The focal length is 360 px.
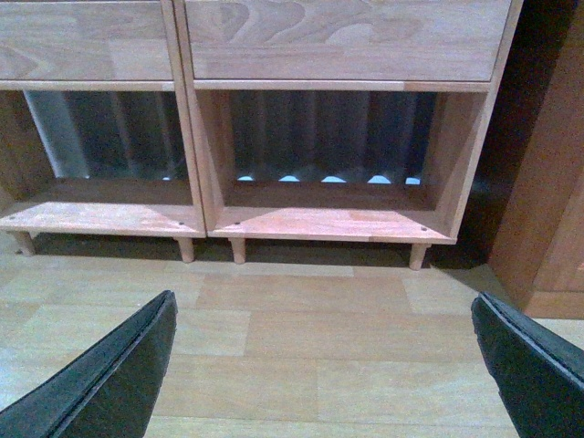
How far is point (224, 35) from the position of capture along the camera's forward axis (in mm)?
649

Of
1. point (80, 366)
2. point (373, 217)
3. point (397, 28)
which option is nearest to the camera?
point (80, 366)

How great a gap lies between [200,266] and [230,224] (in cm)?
14.6

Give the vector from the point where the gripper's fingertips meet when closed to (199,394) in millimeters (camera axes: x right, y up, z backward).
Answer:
(-176, -288, -553)

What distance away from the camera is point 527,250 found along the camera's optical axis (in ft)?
2.527

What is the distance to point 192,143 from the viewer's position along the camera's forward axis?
776mm

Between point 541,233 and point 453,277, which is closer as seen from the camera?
point 541,233

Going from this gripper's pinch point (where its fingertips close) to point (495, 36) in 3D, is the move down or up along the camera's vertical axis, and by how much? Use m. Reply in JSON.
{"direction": "up", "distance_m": 0.347}

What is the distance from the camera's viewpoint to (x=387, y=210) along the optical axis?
37.08 inches

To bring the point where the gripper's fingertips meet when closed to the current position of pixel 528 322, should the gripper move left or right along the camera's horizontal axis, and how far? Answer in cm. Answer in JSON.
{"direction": "right", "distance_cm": 4.8}

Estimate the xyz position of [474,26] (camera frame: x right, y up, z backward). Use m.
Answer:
(0.313, 0.338, -0.616)

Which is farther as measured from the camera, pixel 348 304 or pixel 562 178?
pixel 348 304

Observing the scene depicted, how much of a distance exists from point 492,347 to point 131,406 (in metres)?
0.087

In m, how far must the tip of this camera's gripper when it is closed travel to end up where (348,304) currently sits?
0.764

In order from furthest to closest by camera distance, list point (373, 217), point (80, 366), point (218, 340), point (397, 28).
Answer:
point (373, 217), point (218, 340), point (397, 28), point (80, 366)

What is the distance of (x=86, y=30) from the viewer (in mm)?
657

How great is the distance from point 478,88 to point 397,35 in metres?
0.185

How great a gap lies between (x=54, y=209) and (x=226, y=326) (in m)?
0.582

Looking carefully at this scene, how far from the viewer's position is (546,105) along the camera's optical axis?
68.1 centimetres

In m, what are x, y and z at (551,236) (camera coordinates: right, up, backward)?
(0.508, -0.027, -0.706)

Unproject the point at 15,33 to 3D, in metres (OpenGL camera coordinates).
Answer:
(-0.510, 0.351, -0.666)

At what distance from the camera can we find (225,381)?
67.4 centimetres

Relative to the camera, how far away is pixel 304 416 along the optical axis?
62.3cm

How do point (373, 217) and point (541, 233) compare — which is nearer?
point (541, 233)

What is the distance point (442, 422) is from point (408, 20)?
68.5 centimetres

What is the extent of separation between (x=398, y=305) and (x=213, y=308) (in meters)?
0.425

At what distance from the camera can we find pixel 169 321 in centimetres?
9.5
